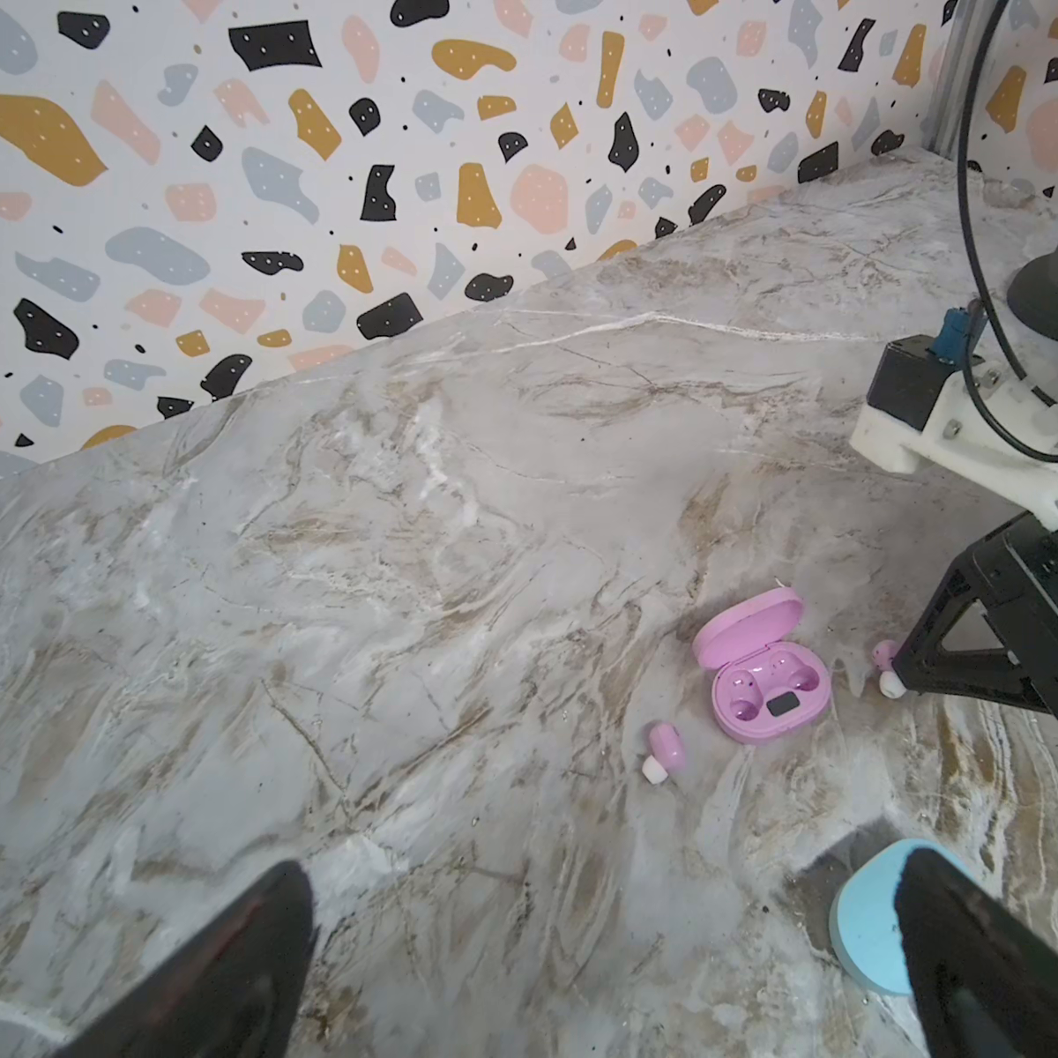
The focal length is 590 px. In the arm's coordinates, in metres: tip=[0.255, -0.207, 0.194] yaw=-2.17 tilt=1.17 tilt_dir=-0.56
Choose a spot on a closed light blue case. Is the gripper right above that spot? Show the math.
Closed light blue case: pixel (865, 915)
Going straight down, the gripper lands at: (635, 1016)
Error right in the image ≈ 0.091 m
Error up in the image ≈ 0.027 m
Image right, in the arm's axes = (cos(yaw), sin(yaw)) = (cos(-2.17), sin(-2.17)) = (-0.564, -0.826)
Image up, in the arm's axes = (-sin(yaw), cos(yaw)) = (0.826, -0.564)
Move = error right × image right + error up × image up = 0.091 × (-0.564, -0.826) + 0.027 × (0.826, -0.564) = (-0.029, -0.090) m
Goal = tip + move = (0.255, -0.207) + (-0.029, -0.090) = (0.226, -0.297) m
Length of the move = √((-0.029)² + (-0.090)²) = 0.095 m
Lined up (within 0.02 m)? 0.095 ≥ 0.02, so no
